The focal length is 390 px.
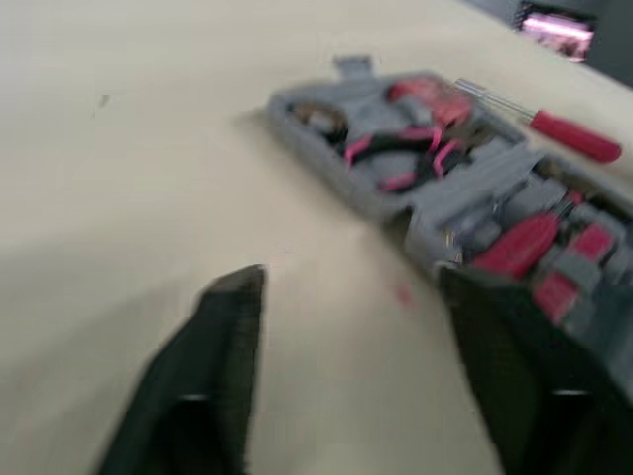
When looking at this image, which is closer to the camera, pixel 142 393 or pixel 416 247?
pixel 142 393

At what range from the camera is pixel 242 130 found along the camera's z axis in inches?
9.96

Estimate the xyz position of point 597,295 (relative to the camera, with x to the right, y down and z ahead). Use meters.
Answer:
(0.157, 0.032, 0.220)

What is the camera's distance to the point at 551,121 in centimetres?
38.8

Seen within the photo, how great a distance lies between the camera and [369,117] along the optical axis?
0.302 meters

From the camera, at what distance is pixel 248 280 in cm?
8.7

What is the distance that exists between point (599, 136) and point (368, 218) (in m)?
0.304

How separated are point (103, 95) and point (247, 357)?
0.245 meters

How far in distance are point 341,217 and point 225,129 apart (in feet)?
0.323

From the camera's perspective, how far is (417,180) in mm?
237

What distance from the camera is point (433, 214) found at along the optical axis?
21.4 centimetres

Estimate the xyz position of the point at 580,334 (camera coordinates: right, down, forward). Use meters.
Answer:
(0.132, 0.049, 0.198)

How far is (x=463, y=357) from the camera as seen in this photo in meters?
0.090

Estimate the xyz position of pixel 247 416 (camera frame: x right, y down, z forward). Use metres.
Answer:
(-0.014, 0.034, 0.074)

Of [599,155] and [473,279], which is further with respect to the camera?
[599,155]

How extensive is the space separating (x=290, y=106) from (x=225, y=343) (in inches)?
8.93

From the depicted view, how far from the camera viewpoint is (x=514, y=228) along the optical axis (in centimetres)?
23.2

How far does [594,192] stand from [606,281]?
0.281ft

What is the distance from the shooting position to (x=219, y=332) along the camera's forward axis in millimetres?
68

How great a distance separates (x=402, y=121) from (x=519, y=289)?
0.810 feet

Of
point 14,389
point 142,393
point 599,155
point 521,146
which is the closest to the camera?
point 142,393

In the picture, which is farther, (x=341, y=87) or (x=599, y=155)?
(x=599, y=155)

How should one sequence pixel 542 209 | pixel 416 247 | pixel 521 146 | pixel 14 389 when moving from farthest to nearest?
pixel 521 146 > pixel 542 209 > pixel 416 247 > pixel 14 389
